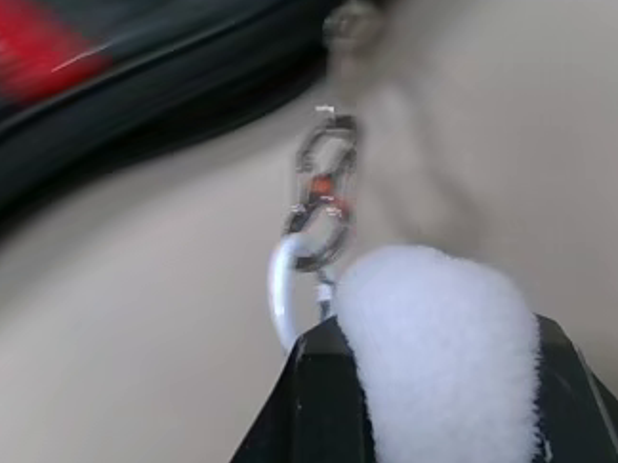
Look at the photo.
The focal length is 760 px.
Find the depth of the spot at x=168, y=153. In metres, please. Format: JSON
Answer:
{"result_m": 0.127}
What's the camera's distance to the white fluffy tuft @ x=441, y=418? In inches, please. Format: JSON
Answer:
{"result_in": 2.6}
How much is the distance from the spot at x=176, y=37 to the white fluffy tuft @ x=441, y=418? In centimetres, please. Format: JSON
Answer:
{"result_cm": 7.5}
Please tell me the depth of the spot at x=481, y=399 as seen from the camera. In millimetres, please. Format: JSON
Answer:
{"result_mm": 67}
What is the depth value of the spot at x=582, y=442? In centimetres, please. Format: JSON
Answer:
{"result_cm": 6.4}
